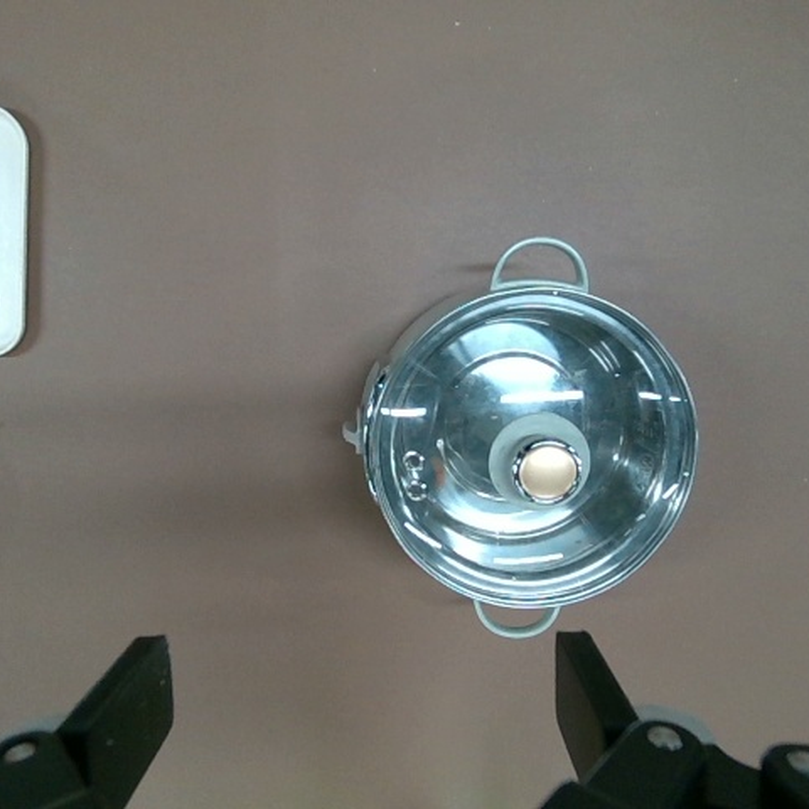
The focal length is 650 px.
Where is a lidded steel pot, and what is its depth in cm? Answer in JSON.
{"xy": [533, 447], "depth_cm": 42.8}
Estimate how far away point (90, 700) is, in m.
0.120
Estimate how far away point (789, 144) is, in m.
0.567
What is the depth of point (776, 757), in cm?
9.8
